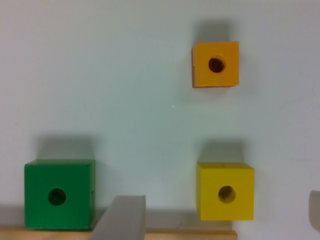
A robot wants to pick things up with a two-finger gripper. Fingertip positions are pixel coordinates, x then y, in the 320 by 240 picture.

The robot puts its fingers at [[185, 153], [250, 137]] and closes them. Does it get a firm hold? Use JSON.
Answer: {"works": false, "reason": "slips"}

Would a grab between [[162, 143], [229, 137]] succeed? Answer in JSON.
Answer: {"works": false, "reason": "misses"}

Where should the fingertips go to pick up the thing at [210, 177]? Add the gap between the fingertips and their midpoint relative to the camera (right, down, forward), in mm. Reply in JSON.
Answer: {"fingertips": [[186, 187], [257, 188]], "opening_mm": 72, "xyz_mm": [62, 70, 313]}

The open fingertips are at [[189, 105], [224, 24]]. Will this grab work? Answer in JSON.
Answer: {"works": true}

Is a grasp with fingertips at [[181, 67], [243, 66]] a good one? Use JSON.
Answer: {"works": true}

